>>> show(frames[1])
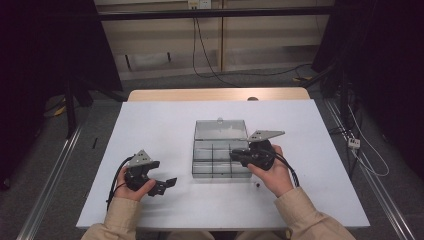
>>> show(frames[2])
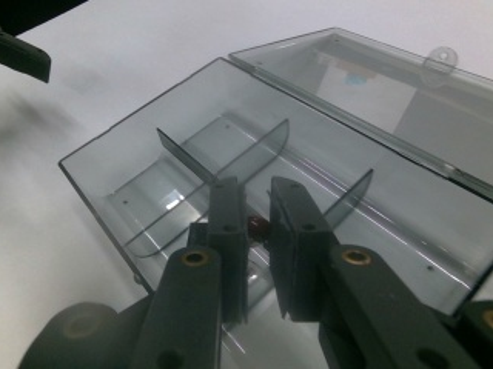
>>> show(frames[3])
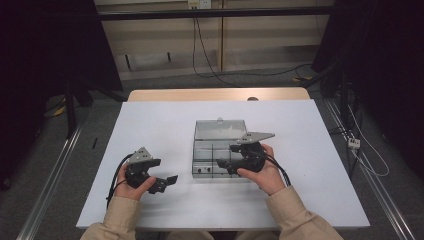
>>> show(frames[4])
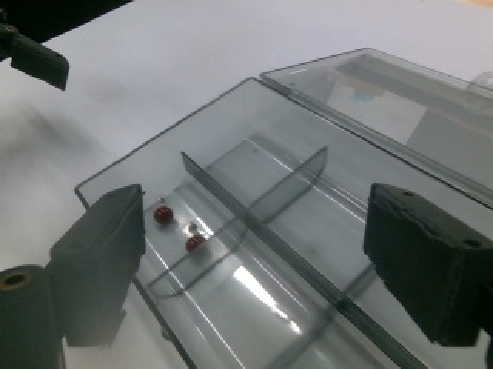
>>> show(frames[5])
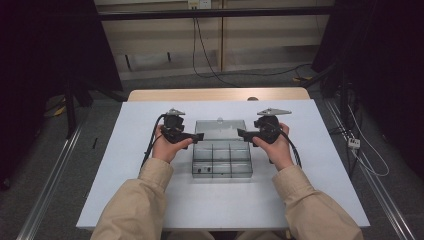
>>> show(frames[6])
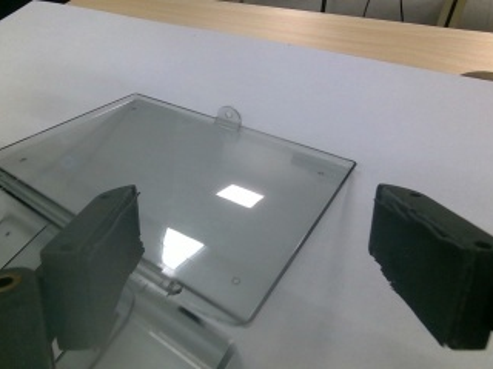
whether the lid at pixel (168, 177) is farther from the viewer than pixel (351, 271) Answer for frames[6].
Yes.
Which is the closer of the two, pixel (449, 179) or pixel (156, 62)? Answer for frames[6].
Pixel (449, 179).
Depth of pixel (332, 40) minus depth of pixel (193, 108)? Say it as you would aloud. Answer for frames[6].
Eight centimetres.
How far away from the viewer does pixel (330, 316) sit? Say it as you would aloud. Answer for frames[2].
Seven centimetres.
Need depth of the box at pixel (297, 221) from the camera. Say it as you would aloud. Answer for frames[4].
Nineteen centimetres.
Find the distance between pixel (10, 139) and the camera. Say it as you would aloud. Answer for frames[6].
Twenty-six centimetres.
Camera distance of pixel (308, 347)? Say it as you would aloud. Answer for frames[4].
Fifteen centimetres.
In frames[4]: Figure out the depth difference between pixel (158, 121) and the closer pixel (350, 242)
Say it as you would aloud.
Nine centimetres.
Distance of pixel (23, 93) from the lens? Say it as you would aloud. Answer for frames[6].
Thirty centimetres.
